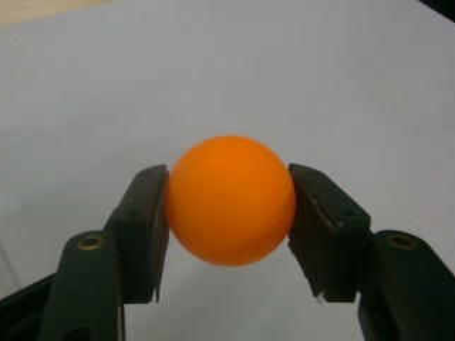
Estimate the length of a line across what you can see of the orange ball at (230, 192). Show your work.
Real span: about 3.2 cm
Edge pixels: (230, 137), (230, 264)
Span in the image = 264 - 137 = 127 px
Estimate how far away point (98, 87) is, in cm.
24.5
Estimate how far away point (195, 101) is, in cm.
25.7
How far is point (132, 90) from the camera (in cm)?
25.0
